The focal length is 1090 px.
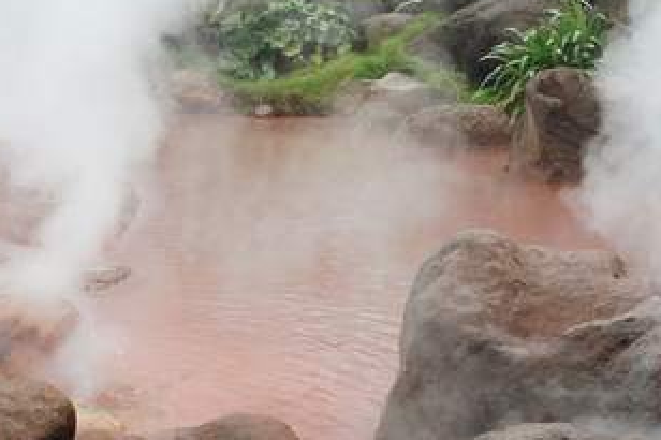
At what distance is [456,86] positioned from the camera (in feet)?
40.1

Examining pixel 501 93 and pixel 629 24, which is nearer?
pixel 629 24

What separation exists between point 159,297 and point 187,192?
111 inches

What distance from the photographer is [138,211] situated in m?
8.91

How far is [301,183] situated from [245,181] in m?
0.56

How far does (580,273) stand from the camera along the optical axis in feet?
13.8

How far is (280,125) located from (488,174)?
11.9 ft

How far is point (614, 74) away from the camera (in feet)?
29.2

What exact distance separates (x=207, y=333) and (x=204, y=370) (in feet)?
1.62

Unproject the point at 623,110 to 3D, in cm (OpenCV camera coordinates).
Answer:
(230, -86, 858)

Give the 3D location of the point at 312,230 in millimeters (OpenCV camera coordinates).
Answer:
(-138, 80, 8277)

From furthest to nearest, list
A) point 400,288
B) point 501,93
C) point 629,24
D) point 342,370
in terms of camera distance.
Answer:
1. point 501,93
2. point 629,24
3. point 400,288
4. point 342,370

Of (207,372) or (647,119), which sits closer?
(207,372)

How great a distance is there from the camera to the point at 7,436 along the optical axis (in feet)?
12.0

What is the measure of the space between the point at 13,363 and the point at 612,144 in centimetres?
506

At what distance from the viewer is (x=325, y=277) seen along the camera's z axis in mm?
7180

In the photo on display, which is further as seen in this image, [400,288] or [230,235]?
[230,235]

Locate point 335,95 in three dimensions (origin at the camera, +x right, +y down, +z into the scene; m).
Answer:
(0.06, -1.48, 12.95)

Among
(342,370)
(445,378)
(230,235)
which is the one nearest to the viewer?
(445,378)

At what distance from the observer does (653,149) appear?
798 cm

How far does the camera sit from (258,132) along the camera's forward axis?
12.4m

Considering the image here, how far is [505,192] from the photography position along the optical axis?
9.19m

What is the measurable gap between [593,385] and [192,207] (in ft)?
19.7
